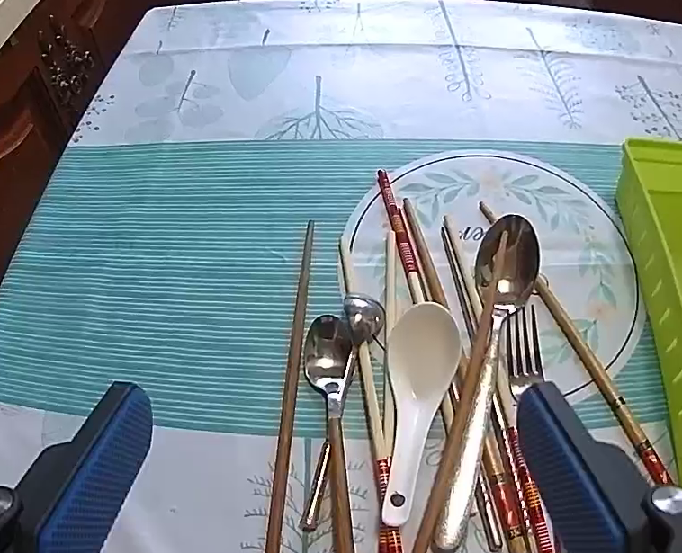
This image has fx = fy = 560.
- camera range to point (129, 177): 407 millimetres
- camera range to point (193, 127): 438 millimetres
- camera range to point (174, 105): 456 millimetres
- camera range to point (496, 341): 310 millimetres
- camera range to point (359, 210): 379 millimetres
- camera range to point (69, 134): 615 millimetres
